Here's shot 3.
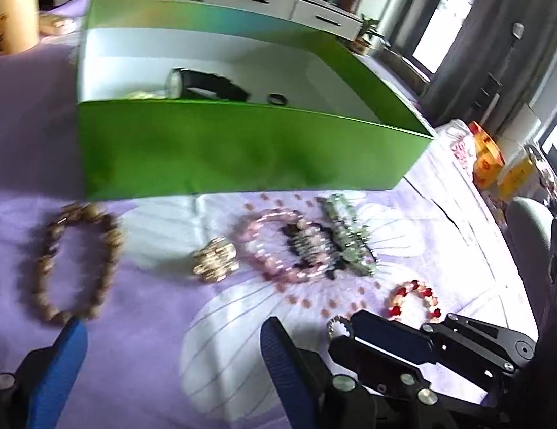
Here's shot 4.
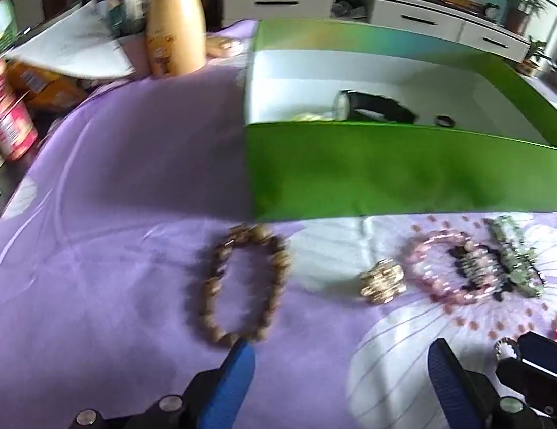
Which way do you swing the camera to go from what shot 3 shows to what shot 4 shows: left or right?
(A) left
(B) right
(A) left
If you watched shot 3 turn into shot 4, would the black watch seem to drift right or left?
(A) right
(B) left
(A) right
